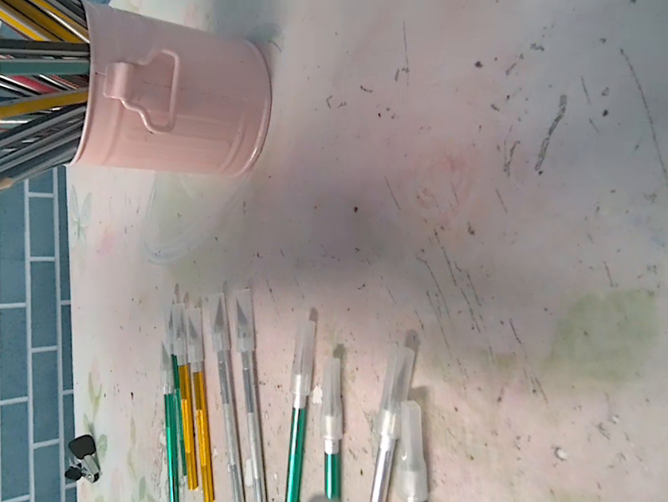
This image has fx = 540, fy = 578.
Let's figure out how wide the pink cup is. (Unit: centimetres) -> roughly 11.2 cm
In this image, which is closer: the pink cup or the translucent whitish protective cap at [409, 452]? -> the translucent whitish protective cap
How much is the distance from the translucent whitish protective cap at [409, 452] to the pink cup at [180, 93]? (Unit: centimetres) -> roughly 21.9 cm
